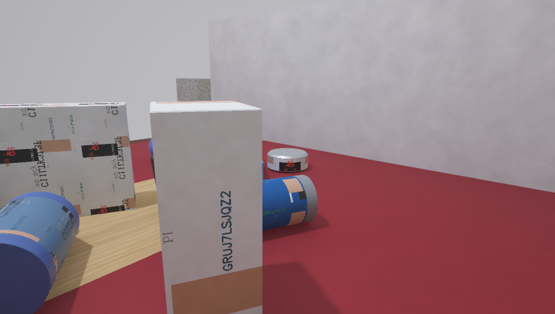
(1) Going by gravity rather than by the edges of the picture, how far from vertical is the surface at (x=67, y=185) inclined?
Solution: 0 deg.
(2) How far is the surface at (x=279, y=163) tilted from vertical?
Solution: 0 deg.
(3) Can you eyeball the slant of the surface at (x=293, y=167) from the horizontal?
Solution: 90 deg.
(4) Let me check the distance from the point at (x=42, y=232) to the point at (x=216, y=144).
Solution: 18 cm.
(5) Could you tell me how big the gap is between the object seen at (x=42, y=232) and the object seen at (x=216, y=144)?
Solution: 8 cm.
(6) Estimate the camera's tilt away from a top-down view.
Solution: 76 deg.
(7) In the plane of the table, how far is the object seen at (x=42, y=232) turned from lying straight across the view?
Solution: 68 deg.
